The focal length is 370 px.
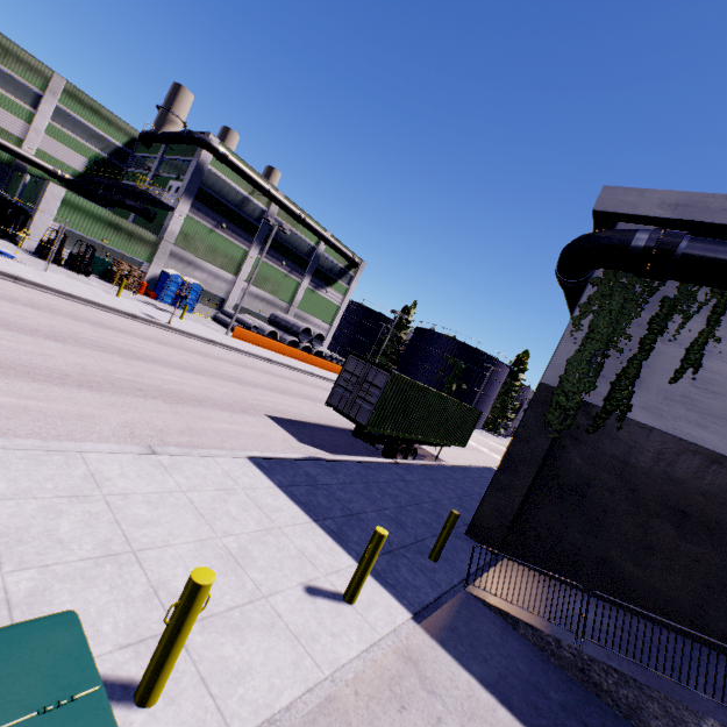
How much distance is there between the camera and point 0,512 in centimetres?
434

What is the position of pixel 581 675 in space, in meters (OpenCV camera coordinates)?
(3.76, 5.40, 6.41)

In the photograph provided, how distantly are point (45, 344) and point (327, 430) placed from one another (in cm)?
1004

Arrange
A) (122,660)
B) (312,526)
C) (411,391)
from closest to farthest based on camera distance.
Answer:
(122,660), (312,526), (411,391)

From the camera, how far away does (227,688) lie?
3.60 meters

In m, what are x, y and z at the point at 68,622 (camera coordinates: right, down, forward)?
(-1.95, 1.72, 2.45)

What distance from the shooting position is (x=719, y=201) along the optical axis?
8.99 m

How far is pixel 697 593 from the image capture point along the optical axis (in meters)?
8.32

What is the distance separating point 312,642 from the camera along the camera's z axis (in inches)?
181

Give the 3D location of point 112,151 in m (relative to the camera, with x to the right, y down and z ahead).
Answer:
(-27.32, -22.98, 40.55)

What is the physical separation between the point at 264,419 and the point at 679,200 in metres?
13.8

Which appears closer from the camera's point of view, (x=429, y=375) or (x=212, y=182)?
(x=212, y=182)

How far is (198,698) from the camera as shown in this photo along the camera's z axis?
11.1 feet

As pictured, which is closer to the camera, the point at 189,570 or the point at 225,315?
the point at 189,570

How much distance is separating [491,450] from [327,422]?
29.4m

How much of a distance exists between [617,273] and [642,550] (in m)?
7.10

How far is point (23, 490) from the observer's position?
4.83 metres

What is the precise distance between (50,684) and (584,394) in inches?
456

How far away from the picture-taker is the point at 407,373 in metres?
65.3

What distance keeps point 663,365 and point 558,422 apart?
115 inches

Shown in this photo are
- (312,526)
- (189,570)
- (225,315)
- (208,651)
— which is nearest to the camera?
(208,651)

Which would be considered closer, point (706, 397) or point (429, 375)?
point (706, 397)

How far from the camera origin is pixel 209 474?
7.44 metres
